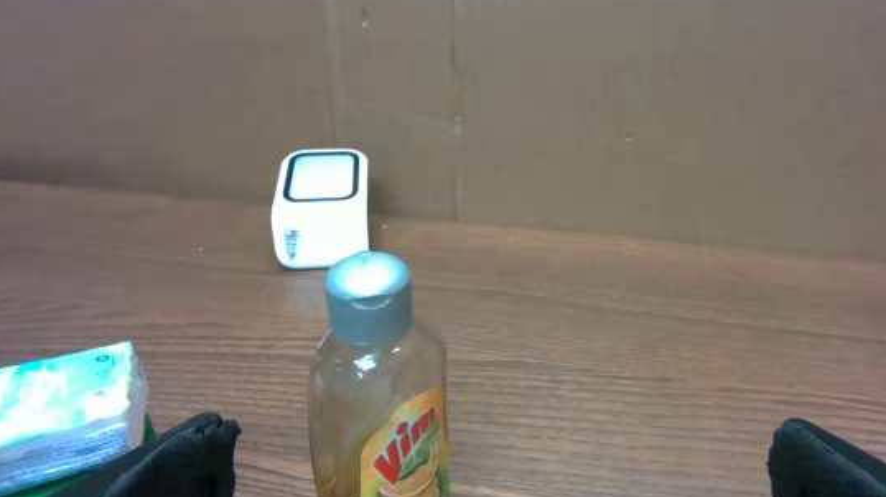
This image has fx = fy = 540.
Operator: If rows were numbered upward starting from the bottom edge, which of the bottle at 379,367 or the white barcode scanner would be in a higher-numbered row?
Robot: the white barcode scanner
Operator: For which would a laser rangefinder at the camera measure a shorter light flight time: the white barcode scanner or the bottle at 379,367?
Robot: the bottle
